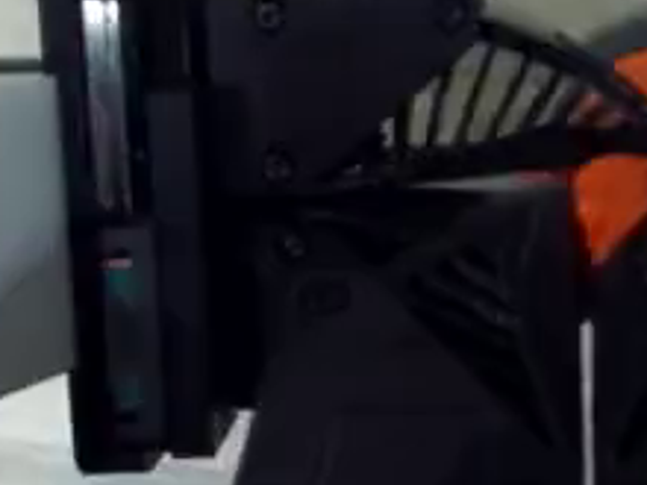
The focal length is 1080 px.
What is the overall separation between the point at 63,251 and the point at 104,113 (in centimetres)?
2.7

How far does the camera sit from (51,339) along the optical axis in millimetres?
218

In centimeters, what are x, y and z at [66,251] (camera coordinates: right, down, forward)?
(-4.6, 0.1, 21.9)

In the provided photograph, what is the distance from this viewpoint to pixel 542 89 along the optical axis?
9.22 inches

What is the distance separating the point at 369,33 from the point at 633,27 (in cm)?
12.2

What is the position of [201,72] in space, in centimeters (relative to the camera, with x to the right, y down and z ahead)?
(-2.3, -3.4, 21.9)

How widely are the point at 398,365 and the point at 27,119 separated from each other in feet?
0.328

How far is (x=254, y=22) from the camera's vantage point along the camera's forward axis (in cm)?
21.3

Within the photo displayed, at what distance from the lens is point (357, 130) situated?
21.5cm

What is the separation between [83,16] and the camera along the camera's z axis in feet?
0.688

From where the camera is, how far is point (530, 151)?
0.228 m

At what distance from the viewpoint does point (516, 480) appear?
0.384ft

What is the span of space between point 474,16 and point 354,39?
0.024 meters

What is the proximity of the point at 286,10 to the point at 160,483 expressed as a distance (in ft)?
0.789

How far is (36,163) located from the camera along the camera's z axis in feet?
0.692

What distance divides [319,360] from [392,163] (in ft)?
0.277

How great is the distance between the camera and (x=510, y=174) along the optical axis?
0.759 feet

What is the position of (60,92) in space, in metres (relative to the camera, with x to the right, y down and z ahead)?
(-0.047, -0.028, 0.213)
